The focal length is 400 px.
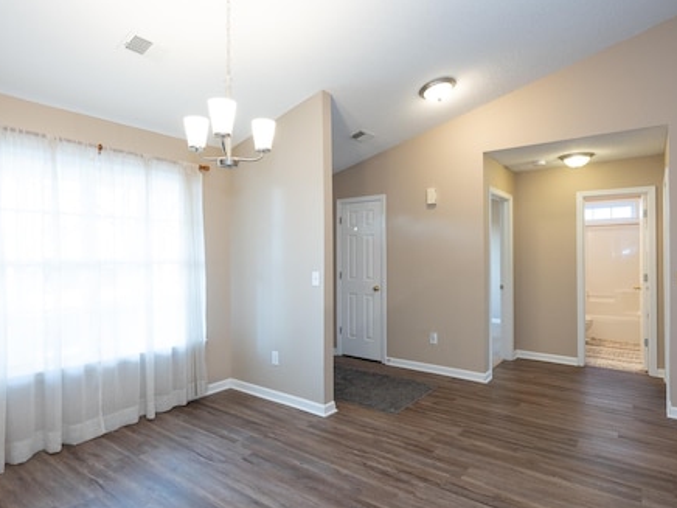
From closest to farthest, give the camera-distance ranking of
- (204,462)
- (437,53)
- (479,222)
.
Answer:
(204,462) < (437,53) < (479,222)

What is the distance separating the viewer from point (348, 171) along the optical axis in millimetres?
5424

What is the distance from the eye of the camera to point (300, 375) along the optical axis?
143 inches

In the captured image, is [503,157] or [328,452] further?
[503,157]

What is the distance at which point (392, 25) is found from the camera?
2.77 m

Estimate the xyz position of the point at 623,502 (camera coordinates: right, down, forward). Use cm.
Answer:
(158, 138, 230)

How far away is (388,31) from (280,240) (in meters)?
1.95

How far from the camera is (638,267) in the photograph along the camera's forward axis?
6851 millimetres

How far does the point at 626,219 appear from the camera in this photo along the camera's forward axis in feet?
23.0

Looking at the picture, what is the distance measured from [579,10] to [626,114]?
1.14m

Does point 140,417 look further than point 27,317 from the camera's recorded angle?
Yes

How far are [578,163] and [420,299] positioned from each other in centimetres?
231

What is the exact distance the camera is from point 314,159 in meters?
3.50

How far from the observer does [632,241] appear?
700cm

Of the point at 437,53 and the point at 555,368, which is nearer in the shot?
the point at 437,53

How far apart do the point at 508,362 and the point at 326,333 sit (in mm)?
2905

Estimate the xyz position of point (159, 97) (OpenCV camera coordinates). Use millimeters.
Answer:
(-1418, -1235, 3062)

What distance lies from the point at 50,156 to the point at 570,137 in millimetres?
4437

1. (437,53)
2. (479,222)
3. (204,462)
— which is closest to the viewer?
(204,462)

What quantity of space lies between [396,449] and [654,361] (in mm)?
3591

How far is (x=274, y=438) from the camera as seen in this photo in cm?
304

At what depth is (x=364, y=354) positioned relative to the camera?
5.35m

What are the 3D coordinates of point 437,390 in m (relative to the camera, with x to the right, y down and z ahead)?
(1.00, 1.40, 4.15)
